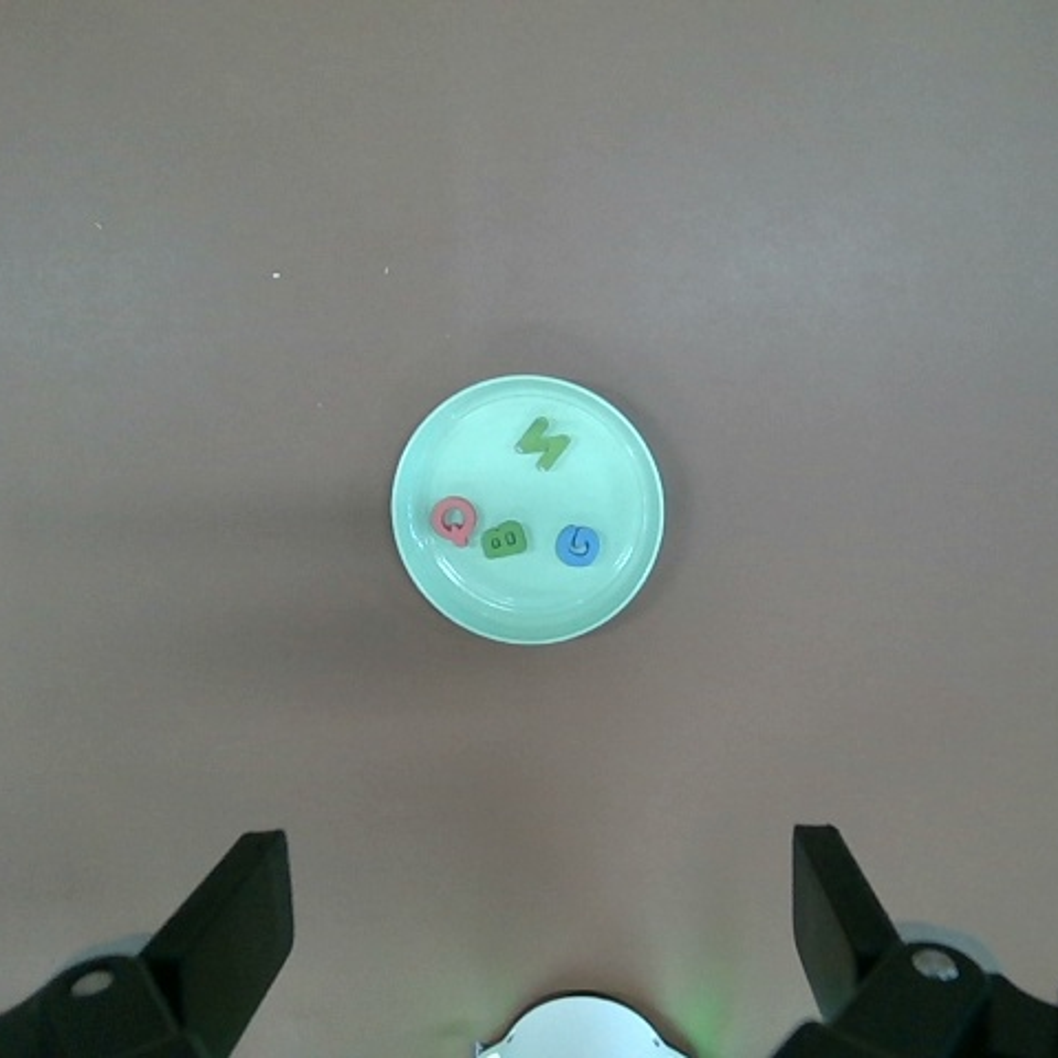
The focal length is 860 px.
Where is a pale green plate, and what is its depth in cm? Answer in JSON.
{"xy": [627, 472], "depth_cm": 62.9}
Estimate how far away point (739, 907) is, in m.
0.700
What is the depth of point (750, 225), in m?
0.599
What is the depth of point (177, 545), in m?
0.661
